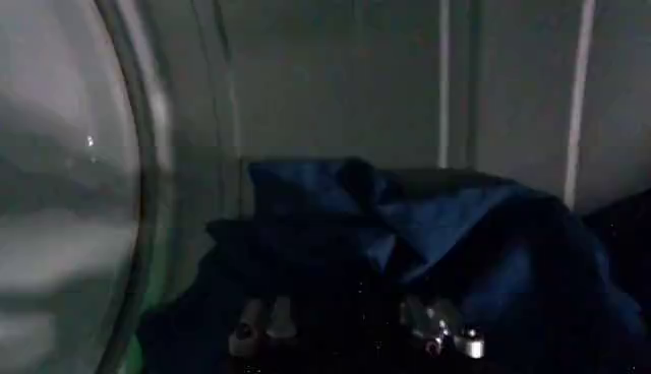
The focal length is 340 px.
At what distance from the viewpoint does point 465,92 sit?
212 mm

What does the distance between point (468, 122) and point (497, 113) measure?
20 millimetres

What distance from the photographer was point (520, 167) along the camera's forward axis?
225mm

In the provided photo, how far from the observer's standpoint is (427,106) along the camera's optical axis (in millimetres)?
214

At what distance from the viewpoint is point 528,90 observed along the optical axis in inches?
8.39

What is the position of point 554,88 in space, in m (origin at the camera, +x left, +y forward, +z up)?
(-0.146, 0.213, 0.066)

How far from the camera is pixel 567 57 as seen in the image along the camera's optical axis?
0.21 meters

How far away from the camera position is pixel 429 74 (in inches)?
8.20

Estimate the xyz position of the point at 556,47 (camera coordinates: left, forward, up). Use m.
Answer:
(-0.143, 0.207, 0.089)

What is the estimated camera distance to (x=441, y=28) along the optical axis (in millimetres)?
199

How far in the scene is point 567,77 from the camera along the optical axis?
0.693ft

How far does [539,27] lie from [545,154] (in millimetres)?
80

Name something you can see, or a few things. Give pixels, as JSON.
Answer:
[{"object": "crumpled blue clothes", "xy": [427, 244]}]

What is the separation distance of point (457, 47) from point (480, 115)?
0.04 metres

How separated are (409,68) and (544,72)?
87mm
